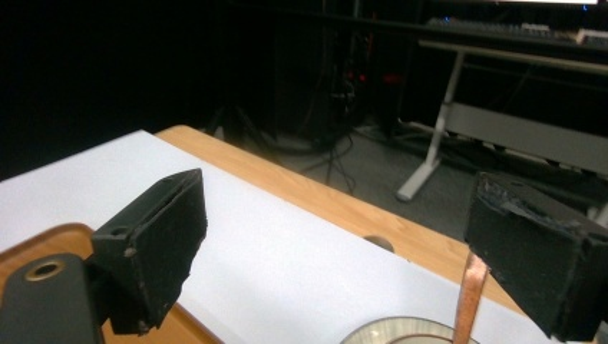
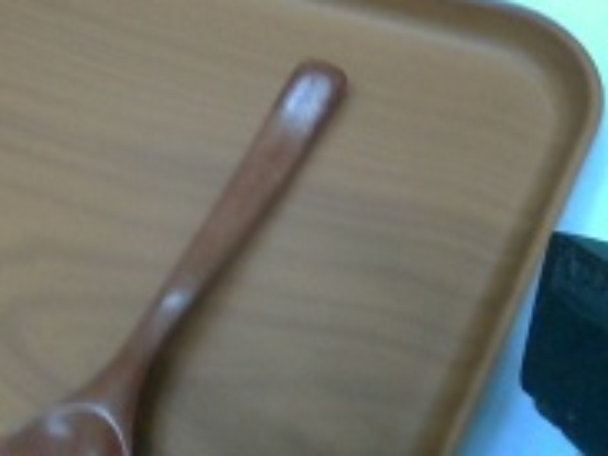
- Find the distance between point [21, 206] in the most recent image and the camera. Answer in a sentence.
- Point [21, 206] in the most recent image appears at a camera distance of 0.21 m.
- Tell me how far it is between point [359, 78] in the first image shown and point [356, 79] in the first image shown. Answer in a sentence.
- From point [359, 78] in the first image shown to point [356, 79] in the first image shown it is 0.03 m.
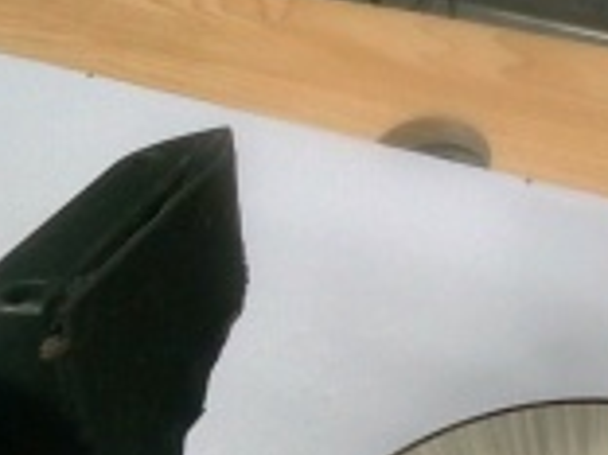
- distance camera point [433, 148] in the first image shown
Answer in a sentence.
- Point [433, 148] in the first image shown has a depth from the camera of 1.68 m.
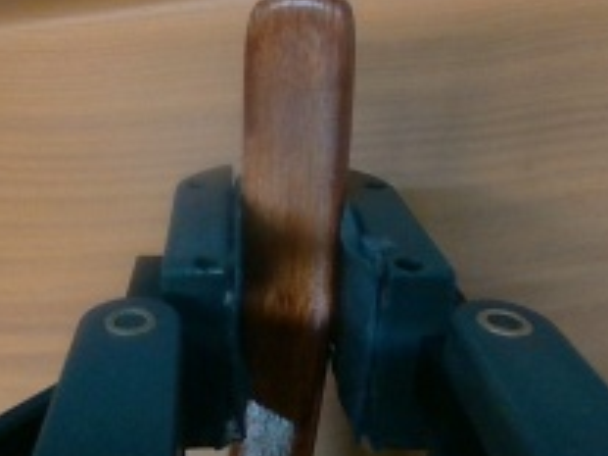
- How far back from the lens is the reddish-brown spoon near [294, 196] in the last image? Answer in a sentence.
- Looking through the camera, the reddish-brown spoon near [294, 196] in the last image is about 0.08 m away.
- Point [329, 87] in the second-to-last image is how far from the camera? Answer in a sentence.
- The z-distance from the camera to point [329, 87] in the second-to-last image is 0.39 m.
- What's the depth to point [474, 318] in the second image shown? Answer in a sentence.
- The camera depth at point [474, 318] in the second image shown is 0.18 m.
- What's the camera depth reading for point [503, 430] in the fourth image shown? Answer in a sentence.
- The camera is separated from point [503, 430] in the fourth image shown by 0.06 m.
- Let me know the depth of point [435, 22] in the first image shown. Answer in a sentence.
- The distance from the camera to point [435, 22] in the first image shown comes out to 1.29 m.
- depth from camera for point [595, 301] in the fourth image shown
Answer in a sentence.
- Point [595, 301] in the fourth image shown lies at roughly 0.11 m from the camera.
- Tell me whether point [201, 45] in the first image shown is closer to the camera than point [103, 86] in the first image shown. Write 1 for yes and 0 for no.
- 0
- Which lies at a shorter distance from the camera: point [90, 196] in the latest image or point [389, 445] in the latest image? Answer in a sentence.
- Checking point [90, 196] in the latest image against point [389, 445] in the latest image, the one with less depth is point [389, 445] in the latest image.
